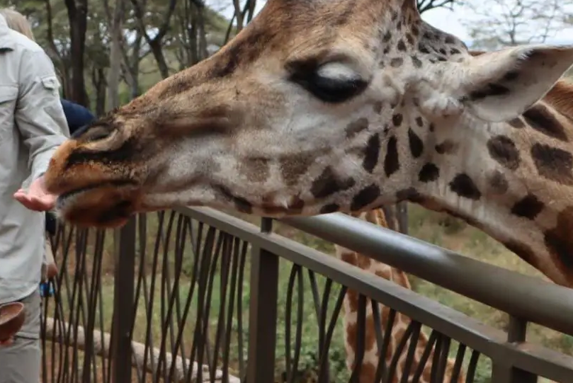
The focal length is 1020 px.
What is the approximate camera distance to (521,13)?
59.3 ft

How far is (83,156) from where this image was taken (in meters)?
2.00

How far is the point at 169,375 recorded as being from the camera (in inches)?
120

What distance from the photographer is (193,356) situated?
2848 millimetres

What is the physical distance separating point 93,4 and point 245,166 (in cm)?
2102

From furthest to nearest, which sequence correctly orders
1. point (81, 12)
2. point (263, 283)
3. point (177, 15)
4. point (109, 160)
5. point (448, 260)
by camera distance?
point (177, 15) > point (81, 12) > point (263, 283) > point (109, 160) > point (448, 260)

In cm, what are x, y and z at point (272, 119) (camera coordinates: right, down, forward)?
(-3, -14, 208)

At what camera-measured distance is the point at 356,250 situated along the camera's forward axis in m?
2.00

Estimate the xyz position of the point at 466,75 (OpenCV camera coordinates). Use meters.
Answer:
(0.33, -0.22, 2.00)

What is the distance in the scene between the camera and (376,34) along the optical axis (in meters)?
2.08

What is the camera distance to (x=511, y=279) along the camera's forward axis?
1540mm

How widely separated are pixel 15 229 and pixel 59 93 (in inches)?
17.0

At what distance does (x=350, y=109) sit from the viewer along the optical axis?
207 cm

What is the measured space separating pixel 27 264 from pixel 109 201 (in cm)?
86

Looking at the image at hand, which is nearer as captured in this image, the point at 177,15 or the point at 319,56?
the point at 319,56

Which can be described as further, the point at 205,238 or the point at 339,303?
the point at 205,238

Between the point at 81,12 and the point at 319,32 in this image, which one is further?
the point at 81,12

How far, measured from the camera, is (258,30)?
213cm

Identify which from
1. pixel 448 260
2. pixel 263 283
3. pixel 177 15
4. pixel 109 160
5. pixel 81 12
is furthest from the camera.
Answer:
pixel 177 15

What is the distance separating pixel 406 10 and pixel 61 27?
2170 cm

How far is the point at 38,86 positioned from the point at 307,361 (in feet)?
20.1

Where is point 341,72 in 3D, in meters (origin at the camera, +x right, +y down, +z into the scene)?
(0.10, -0.23, 2.03)

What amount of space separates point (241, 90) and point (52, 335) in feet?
7.41
